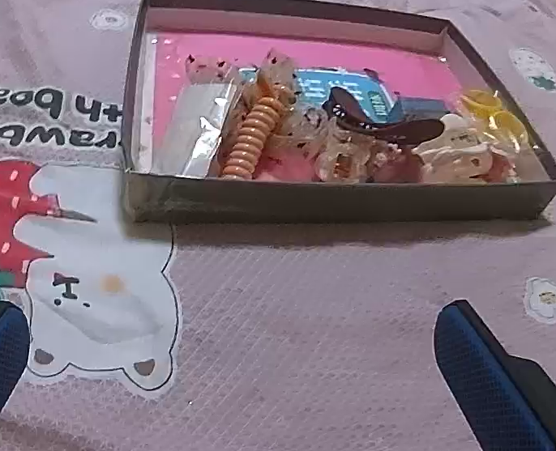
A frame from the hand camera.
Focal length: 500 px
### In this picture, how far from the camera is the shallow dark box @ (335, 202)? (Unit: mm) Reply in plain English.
The shallow dark box @ (335, 202) has a depth from the camera of 284 mm.

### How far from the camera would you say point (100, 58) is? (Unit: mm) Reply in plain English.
The range from the camera to point (100, 58) is 360 mm.

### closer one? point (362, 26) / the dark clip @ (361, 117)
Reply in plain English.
In this photo, of point (362, 26) and the dark clip @ (361, 117), the one closer to the camera is the dark clip @ (361, 117).

